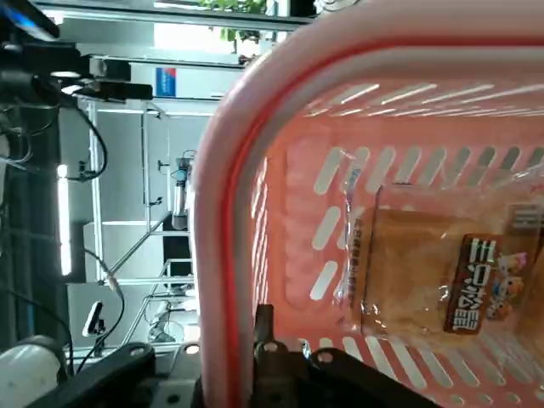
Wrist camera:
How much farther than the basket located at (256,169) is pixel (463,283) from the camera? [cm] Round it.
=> 16 centimetres
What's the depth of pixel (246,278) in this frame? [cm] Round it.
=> 9 centimetres
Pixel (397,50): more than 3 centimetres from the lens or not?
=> yep
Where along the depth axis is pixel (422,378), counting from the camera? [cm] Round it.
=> 19 centimetres
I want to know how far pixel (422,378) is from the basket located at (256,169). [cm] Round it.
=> 18 centimetres
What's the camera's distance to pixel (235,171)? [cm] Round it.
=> 8 centimetres
